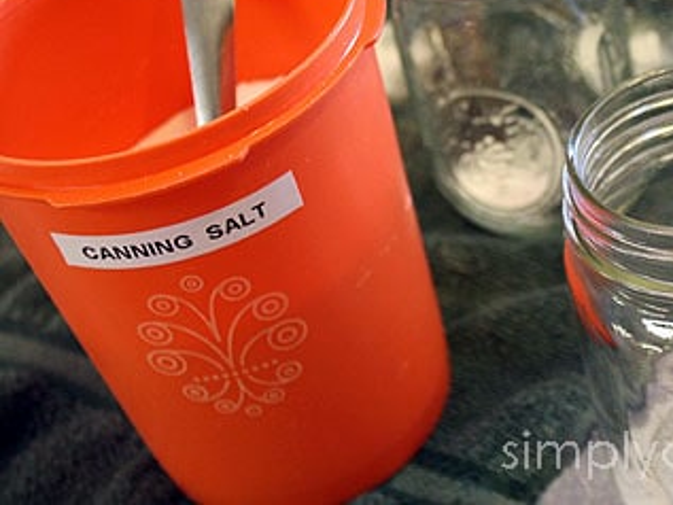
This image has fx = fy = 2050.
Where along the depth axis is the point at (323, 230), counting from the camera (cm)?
60.4
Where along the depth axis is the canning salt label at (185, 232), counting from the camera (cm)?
57.6
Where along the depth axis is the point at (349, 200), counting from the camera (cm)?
61.0
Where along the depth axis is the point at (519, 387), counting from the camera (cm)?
69.8
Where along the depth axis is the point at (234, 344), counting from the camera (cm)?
60.7
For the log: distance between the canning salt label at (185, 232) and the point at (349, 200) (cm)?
5.5
